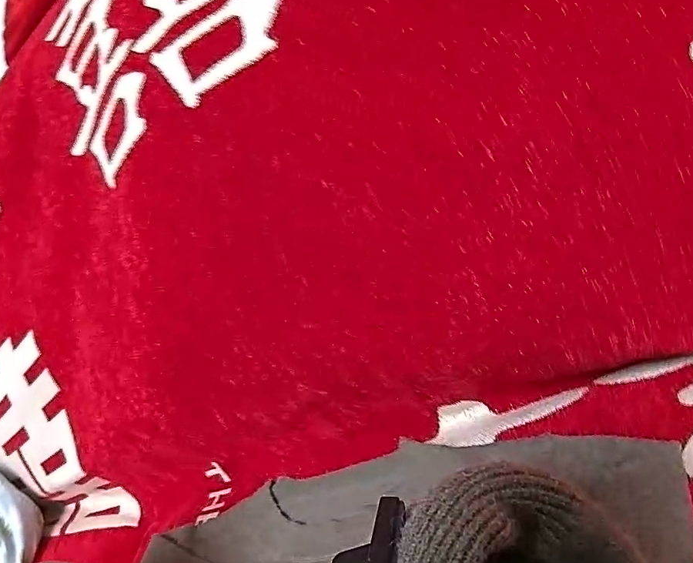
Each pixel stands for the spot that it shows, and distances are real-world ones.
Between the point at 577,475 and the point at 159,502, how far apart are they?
18.65 inches

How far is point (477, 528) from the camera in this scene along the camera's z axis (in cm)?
8.3

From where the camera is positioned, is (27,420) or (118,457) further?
(27,420)

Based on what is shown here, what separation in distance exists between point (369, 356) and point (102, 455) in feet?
1.168

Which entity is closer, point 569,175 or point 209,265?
point 569,175

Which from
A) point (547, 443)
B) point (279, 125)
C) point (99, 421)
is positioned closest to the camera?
point (547, 443)

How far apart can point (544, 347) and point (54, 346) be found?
50.5 cm

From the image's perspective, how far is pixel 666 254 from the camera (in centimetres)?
21.9

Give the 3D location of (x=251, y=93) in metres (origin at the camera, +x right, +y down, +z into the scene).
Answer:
(-0.065, -0.126, 0.294)

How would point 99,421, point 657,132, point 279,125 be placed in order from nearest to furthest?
point 657,132
point 279,125
point 99,421

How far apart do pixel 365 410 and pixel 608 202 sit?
0.217 m

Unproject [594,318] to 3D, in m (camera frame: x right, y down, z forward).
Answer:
(0.140, 0.016, 0.243)

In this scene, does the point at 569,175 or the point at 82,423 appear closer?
the point at 569,175

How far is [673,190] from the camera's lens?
8.30 inches

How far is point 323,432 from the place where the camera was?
0.359 meters

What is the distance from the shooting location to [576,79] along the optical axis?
0.740ft

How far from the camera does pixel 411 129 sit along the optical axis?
0.858ft

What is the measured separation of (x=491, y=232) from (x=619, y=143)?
8.9 cm

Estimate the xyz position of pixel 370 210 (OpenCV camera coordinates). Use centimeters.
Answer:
(1.3, -4.2, 27.6)

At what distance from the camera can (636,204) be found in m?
0.220

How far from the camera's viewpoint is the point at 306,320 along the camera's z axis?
0.306m

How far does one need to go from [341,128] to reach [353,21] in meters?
0.073

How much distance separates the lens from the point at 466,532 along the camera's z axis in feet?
0.270
